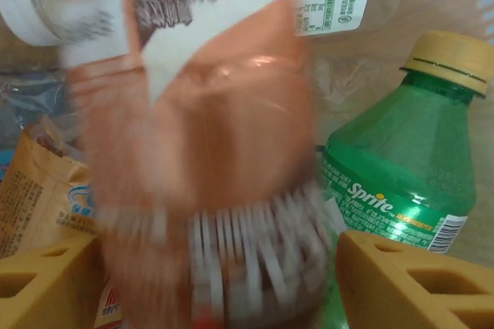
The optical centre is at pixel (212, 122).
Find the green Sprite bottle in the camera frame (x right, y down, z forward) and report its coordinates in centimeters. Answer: (6.9, 1.6, 12.8)
